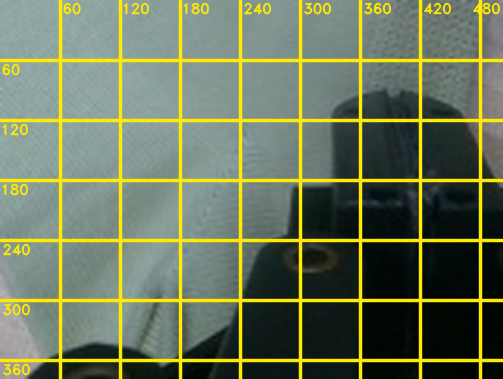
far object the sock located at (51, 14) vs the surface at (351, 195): the sock located at (51, 14)
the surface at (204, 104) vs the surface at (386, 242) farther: the surface at (204, 104)
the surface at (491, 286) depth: 7 cm
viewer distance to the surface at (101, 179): 10 cm
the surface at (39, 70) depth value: 13 cm
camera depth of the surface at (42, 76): 13 cm
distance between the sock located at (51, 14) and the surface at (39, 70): 1 cm
